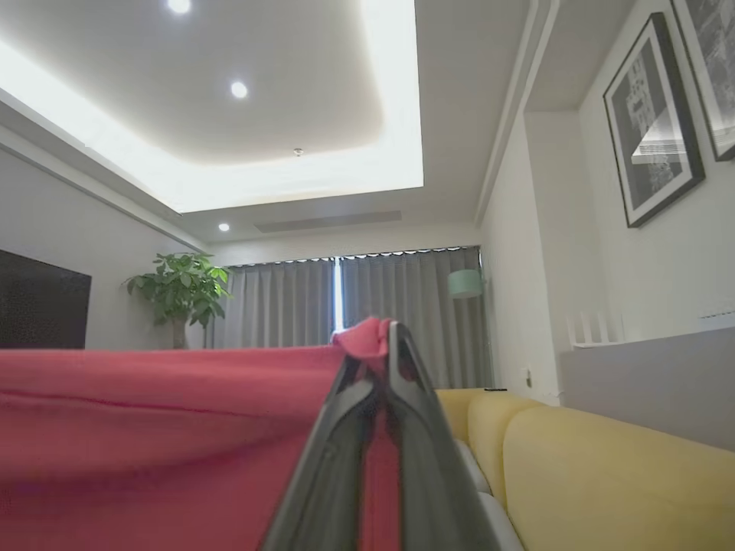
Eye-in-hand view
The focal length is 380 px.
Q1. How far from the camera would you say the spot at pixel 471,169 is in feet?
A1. ~9.6 feet

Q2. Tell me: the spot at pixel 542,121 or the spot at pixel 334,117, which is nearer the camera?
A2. the spot at pixel 542,121

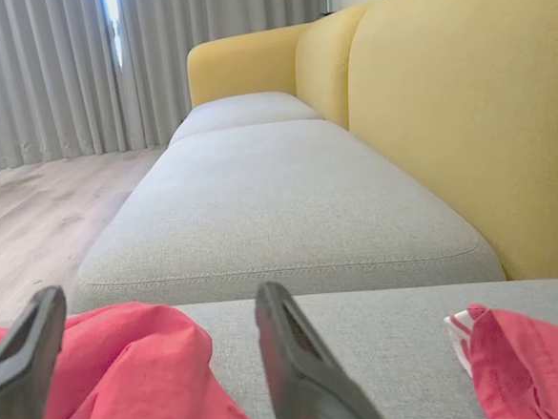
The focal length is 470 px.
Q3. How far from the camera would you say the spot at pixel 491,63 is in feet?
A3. ~2.3 feet

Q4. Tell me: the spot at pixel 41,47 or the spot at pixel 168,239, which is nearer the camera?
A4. the spot at pixel 168,239

